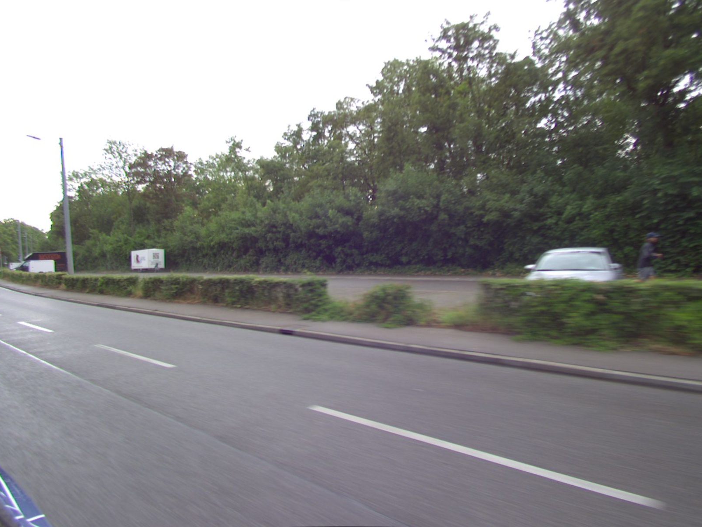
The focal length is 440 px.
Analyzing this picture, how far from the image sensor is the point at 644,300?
22.5ft

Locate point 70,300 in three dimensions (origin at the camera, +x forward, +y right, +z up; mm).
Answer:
(20409, -13148, -1660)

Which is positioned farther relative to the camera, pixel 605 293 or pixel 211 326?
pixel 211 326

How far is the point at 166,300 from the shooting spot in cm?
1648

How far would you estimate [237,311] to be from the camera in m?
12.8

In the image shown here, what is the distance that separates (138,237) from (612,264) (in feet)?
209

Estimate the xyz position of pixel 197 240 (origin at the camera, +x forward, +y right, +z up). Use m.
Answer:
(50.54, -17.80, 2.67)

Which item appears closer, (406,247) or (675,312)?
(675,312)

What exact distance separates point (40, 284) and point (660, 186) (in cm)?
3782

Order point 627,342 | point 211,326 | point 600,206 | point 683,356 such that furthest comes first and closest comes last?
point 600,206 > point 211,326 > point 627,342 > point 683,356

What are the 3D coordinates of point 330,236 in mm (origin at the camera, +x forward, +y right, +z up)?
(33226, -1573, 1960)

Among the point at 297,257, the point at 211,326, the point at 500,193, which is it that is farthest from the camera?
the point at 297,257

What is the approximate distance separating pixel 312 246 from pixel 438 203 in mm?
11812

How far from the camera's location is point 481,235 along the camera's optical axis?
26590mm

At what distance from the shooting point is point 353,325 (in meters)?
9.78

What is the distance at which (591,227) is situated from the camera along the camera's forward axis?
22039mm

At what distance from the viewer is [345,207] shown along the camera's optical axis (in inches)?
1267

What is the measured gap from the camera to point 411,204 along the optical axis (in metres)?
27.7

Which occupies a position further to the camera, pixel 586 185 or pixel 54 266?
pixel 54 266

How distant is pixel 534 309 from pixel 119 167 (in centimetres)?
7195

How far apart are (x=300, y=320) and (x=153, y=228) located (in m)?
56.1

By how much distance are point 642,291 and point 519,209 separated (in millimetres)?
17486

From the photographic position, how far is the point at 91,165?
63172 mm
